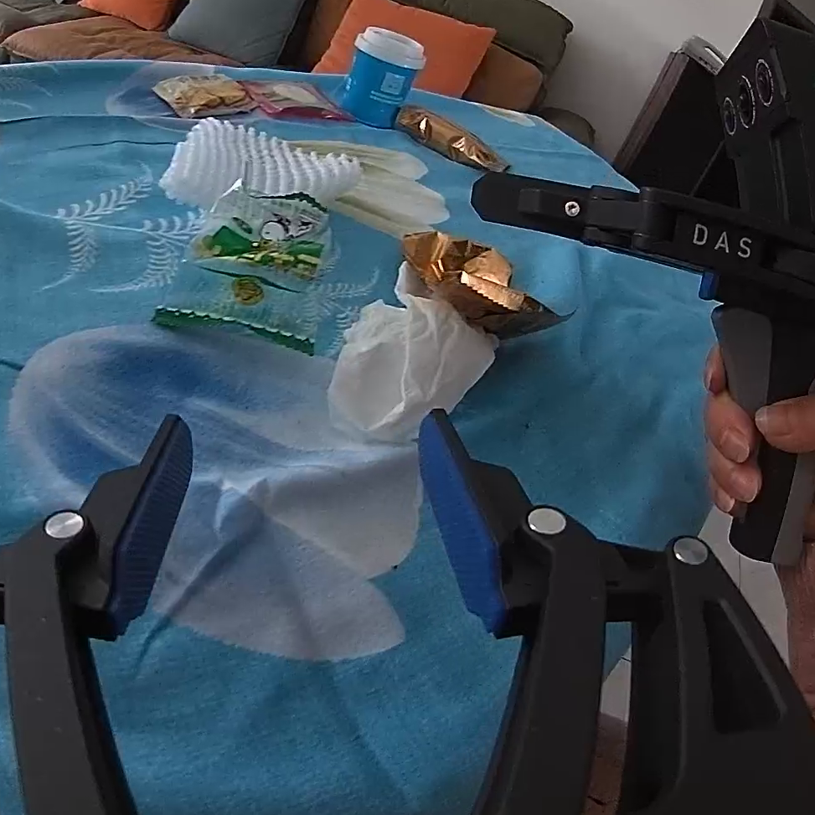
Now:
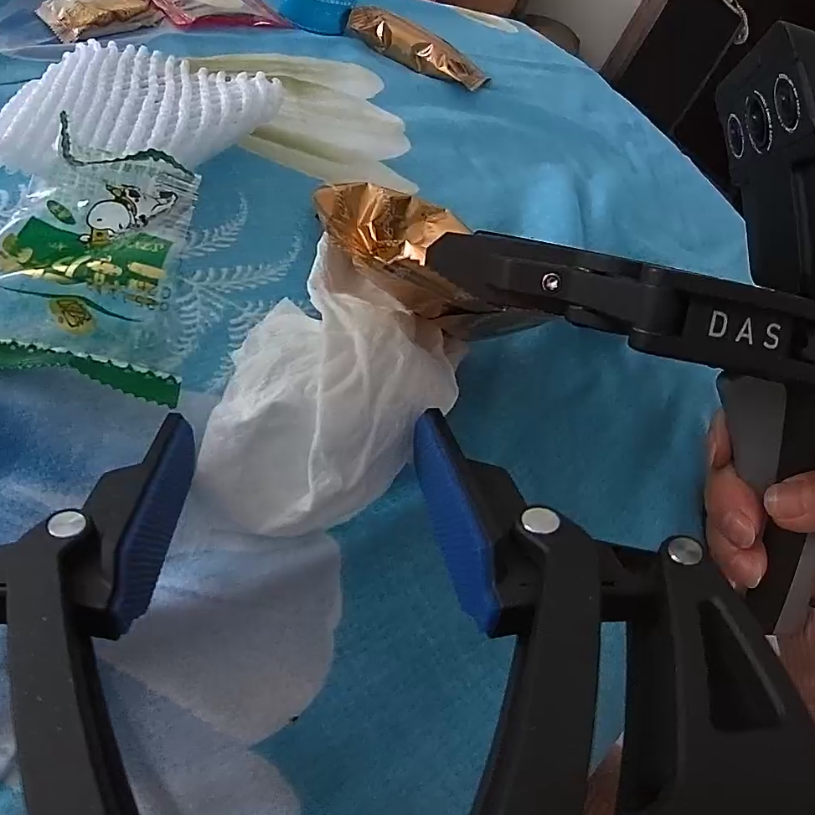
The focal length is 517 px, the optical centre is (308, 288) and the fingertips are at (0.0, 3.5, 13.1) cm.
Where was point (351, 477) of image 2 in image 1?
[428, 393]
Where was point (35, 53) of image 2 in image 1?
[160, 122]
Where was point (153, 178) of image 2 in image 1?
[298, 212]
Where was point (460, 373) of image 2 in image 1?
[496, 350]
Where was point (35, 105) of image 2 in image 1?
[196, 158]
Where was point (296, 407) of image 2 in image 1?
[394, 346]
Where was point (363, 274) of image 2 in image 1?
[432, 289]
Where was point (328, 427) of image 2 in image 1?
[414, 359]
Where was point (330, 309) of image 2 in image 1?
[412, 300]
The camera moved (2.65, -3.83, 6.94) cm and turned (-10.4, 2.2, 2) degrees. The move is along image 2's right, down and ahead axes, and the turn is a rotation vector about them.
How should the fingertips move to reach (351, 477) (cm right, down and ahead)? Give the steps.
In image 1: (428, 393)
Lens distortion: small
Corrected for the turn = (428, 393) rotated by (10.4, -2.2, -2) degrees = (407, 294)
Shift in y = 294 - 477 = -183 px
Pixels from centre = 294 - 288 = 6 px
Depth = (focal length · move down - pixels from centre · move ahead) / shift = (517 · (-3.83) - 6 · 6.94) / (-183) = (-1980.11 - 41.64) / (-183) = -2021.75 / (-183) = 11.0 cm
Right of the camera ≈ 1.0 cm
Down from the camera ≈ 4.2 cm
From the fingertips = (right, down, depth) - fingertips = (1.0, 4.2, 11.0) - (0.0, 3.5, 13.1) = (1.0, 0.7, -2.1) cm
Between the fingers? yes
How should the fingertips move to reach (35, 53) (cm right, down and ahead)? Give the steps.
In image 1: (160, 122)
Lens distortion: too large to triangulate
Estimated depth ≈ 21.0 cm
Right of the camera ≈ -13.5 cm
Down from the camera ≈ -11.7 cm
From the fingertips = (right, down, depth) - fingertips = (-13.5, -11.7, 21.0) - (0.0, 3.5, 13.1) = (-13.5, -15.2, 7.9) cm
Between the fingers? no
